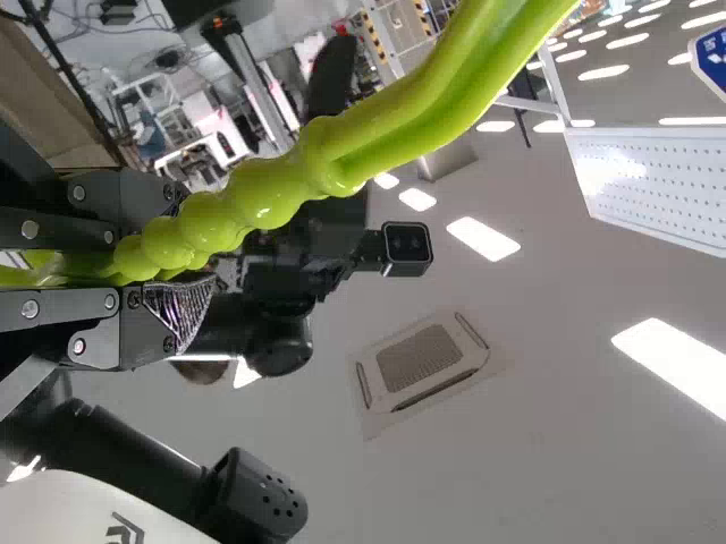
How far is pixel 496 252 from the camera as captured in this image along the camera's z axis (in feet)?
11.925

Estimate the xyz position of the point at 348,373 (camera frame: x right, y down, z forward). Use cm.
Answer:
(-9.4, 73.8, 310.6)

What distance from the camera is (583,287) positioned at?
2815 mm

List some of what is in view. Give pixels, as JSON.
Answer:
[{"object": "blue-and-white sign", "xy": [712, 58]}]

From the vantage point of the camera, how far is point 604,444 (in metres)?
1.889

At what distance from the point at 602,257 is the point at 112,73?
408.8 cm

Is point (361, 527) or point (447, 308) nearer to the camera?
point (361, 527)

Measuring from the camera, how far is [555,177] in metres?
4.316

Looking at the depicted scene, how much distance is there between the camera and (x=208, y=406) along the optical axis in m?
3.485

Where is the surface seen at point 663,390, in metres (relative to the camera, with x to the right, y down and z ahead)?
(1.353, 0.553, 1.984)

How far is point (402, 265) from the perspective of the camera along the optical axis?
0.414m

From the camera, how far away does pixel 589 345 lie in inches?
94.42

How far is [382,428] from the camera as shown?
8.307 ft

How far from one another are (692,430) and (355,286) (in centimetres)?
280.8

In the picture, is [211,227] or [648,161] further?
[648,161]

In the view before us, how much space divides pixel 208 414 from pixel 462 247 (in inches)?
98.70

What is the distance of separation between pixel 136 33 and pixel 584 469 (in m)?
3.800
